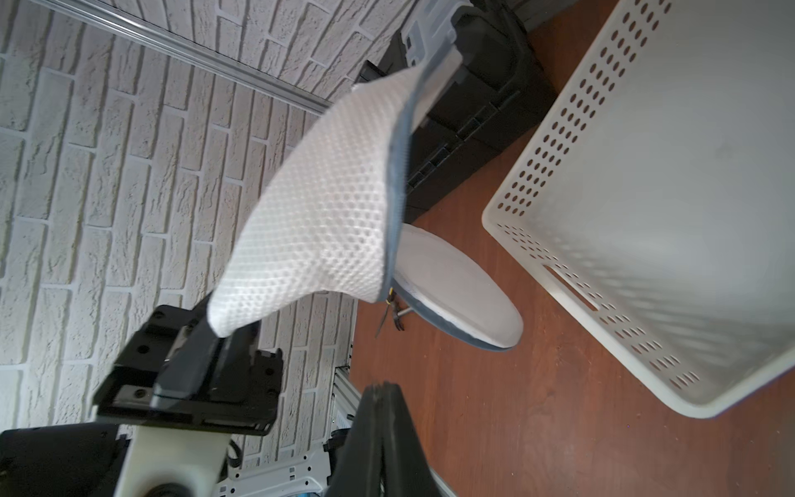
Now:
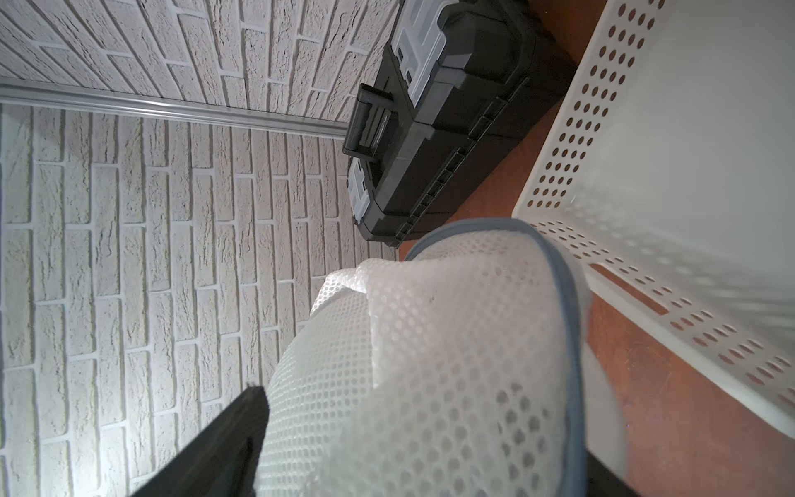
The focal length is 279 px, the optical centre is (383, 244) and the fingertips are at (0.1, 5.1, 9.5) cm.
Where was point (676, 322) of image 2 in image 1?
[603, 318]
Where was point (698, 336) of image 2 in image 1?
[618, 331]
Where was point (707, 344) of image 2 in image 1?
[624, 337]
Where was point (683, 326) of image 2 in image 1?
[608, 322]
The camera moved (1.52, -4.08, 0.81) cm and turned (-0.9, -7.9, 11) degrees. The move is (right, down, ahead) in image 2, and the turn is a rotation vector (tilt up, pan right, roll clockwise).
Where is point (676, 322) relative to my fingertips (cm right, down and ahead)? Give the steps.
In image 1: (603, 318)
Lens distortion: small
Corrected for the turn = (603, 318) rotated by (0.9, 7.9, -11) degrees = (684, 270)
Parallax in y = 270 - 322 = -52 px
Pixels from centre = 270 - 244 = 26 px
Depth = (focal length * move down - pixels from centre * move ahead) / parallax = (279 * (-4.08) - 26 * 0.81) / (-52) = (-1138.32 - 21.06) / (-52) = -1159.38 / (-52) = 22.3 cm
Right of the camera: about 23.5 cm
Down from the camera: about 5.9 cm
Offset = (right, down, depth) - fingertips = (23.5, 5.9, 22.3) - (0.1, 5.1, 9.5) = (23.4, 0.8, 12.8) cm
Would closing now pinch that exact spot? no
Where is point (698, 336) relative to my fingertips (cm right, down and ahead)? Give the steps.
In image 1: (618, 331)
Lens distortion: small
Corrected for the turn = (618, 331) rotated by (0.9, 7.9, -11) degrees = (706, 282)
Parallax in y = 282 - 336 = -54 px
Pixels from centre = 282 - 244 = 38 px
Depth = (focal length * move down - pixels from centre * move ahead) / parallax = (279 * (-4.08) - 38 * 0.81) / (-54) = (-1138.32 - 30.78) / (-54) = -1169.1 / (-54) = 21.6 cm
Right of the camera: about 24.5 cm
Down from the camera: about 6.7 cm
Offset = (right, down, depth) - fingertips = (24.5, 6.7, 21.6) - (0.1, 5.1, 9.5) = (24.4, 1.6, 12.1) cm
Would closing now pinch that exact spot? no
